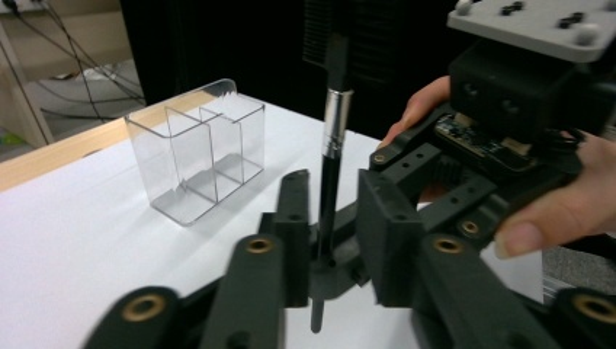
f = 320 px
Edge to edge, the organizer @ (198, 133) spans 13.0 cm.
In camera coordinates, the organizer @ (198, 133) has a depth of 26.9 cm.
